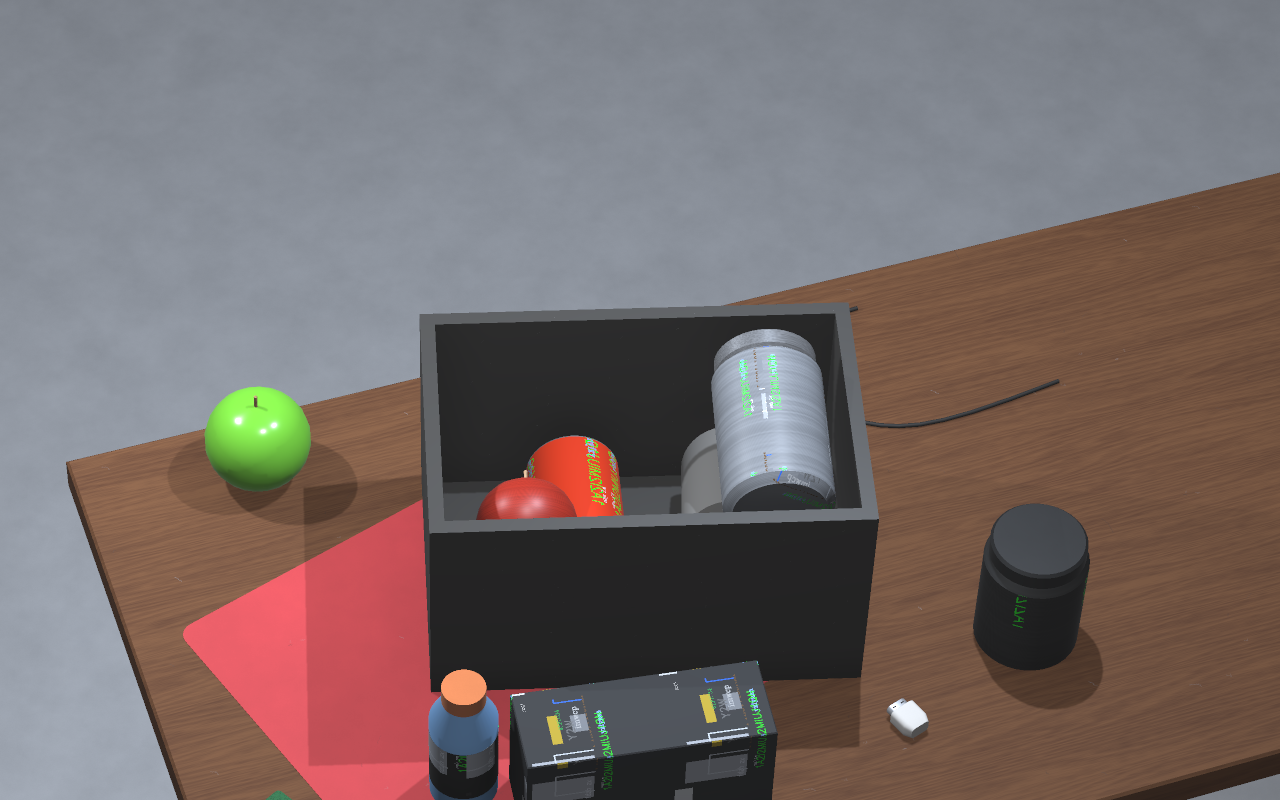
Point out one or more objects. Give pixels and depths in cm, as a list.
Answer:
- box [646, 738]: 270.8 cm
- jar [1032, 587]: 280.8 cm

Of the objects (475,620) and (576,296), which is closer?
(475,620)

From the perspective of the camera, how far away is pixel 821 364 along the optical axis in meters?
2.907

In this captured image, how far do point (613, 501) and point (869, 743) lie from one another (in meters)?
0.246

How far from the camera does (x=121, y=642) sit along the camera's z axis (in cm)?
374.0

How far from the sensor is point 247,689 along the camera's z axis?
9.328ft

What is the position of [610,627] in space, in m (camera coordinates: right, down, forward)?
(-0.020, 0.155, 2.808)

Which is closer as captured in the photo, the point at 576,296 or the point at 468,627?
the point at 468,627

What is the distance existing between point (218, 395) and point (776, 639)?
4.054 feet

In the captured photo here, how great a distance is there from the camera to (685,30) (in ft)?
14.159

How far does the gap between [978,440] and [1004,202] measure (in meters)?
1.166

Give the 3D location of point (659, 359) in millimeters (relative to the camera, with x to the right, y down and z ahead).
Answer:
(14, -29, 2891)

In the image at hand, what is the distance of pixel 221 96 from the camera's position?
4.226 meters

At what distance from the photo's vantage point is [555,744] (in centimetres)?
270.2

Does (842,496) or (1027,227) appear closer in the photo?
(842,496)

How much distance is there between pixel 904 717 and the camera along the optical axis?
2829 millimetres

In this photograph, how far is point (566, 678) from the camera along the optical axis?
2846 millimetres

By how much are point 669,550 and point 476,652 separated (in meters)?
0.165
